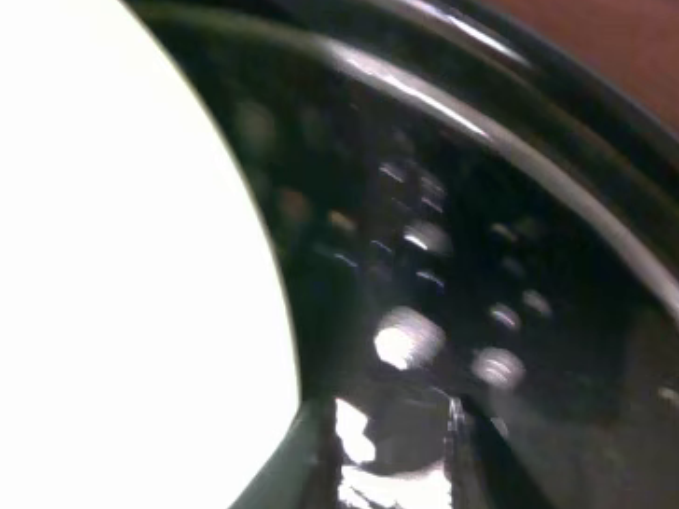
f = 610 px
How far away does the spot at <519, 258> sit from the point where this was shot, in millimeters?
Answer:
119 mm.
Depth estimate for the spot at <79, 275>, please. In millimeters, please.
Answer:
129 mm.
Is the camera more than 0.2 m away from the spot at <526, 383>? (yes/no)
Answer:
No.
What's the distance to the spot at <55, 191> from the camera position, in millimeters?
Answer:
124 mm.
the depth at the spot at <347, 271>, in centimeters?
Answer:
12.7 cm.
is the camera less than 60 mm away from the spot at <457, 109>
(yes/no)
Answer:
No.
